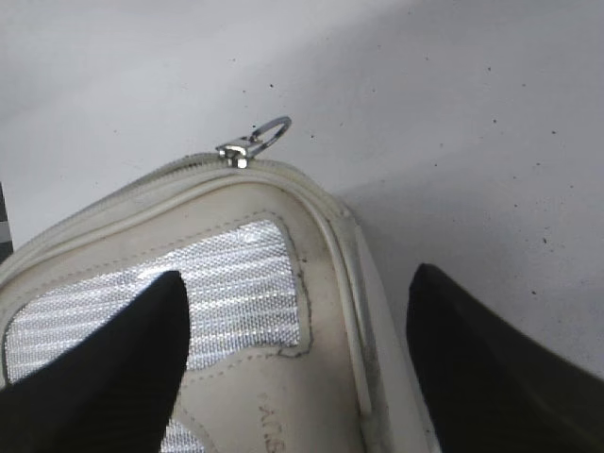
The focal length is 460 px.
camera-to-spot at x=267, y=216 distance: 148 millimeters
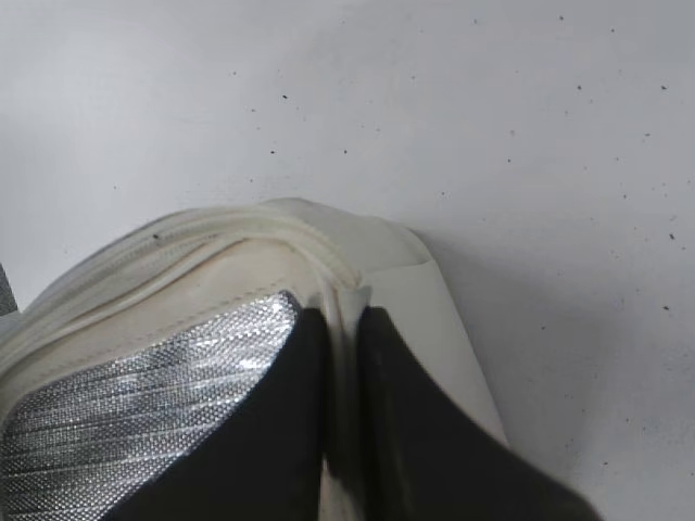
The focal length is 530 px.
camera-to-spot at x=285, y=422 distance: 76 millimeters
